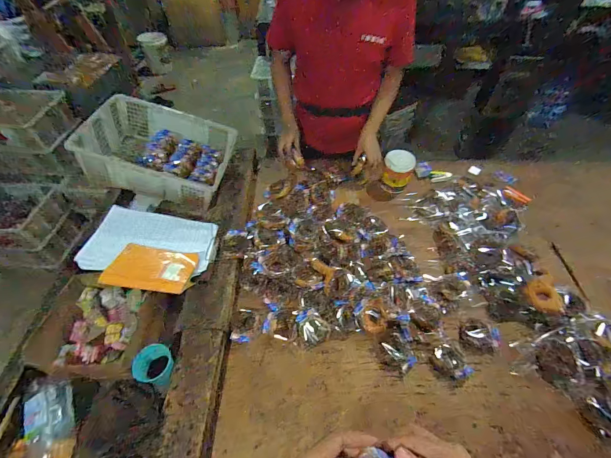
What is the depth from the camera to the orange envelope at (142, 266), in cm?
86.5
